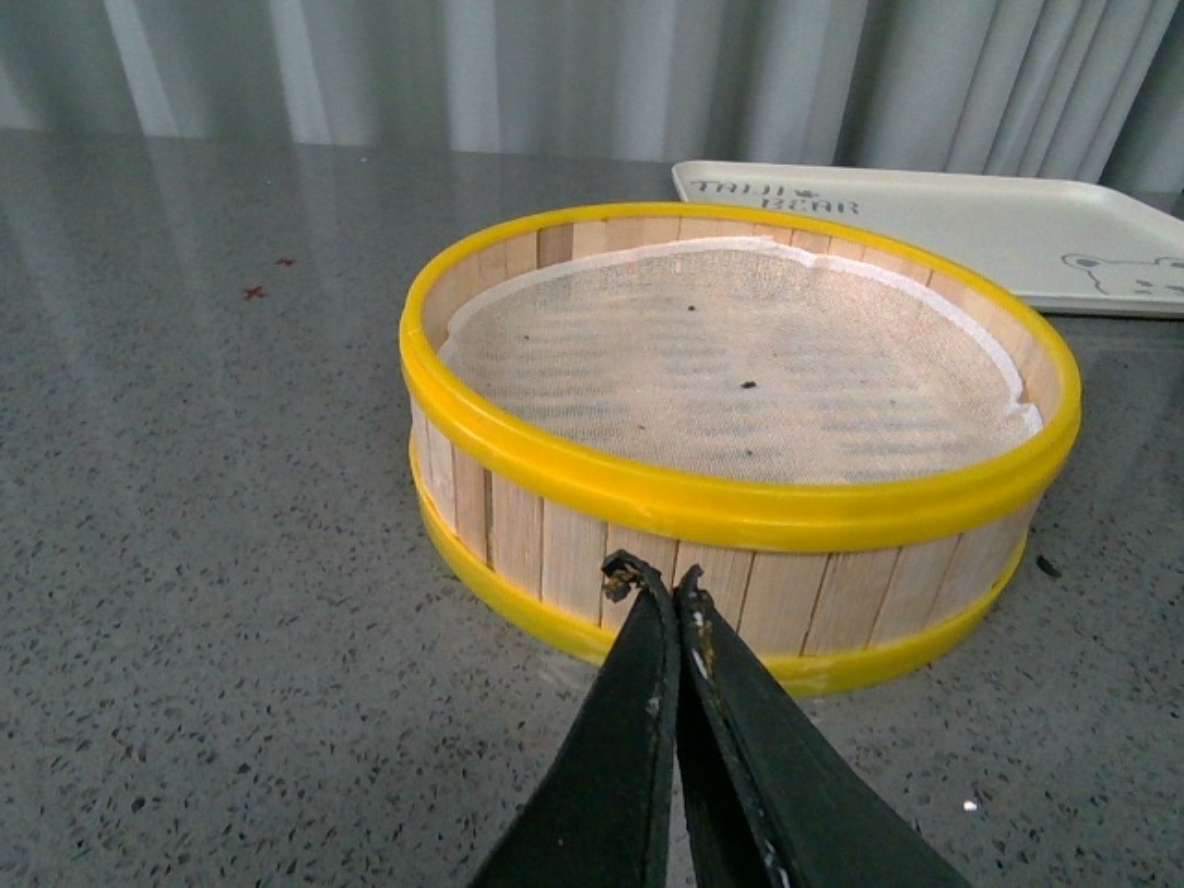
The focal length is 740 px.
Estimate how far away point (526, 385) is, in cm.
27.4
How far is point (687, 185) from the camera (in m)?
0.632
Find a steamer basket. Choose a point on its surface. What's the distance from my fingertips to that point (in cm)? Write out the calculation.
Where the fingertips would meet: at (655, 610), depth ≈ 10.2 cm
Steamer basket: at (848, 583), depth ≈ 17.7 cm
Ahead = object depth - fingertip depth = 17.7 - 10.2 = 7.5 cm
Right of the fingertips ≈ 5.3 cm
Down from the fingertips ≈ 1.0 cm
Total distance = √(ahead² + right² + down²) = √(7.5² + 5.3² + 1.0²) = 9.2 cm
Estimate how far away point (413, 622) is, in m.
0.213
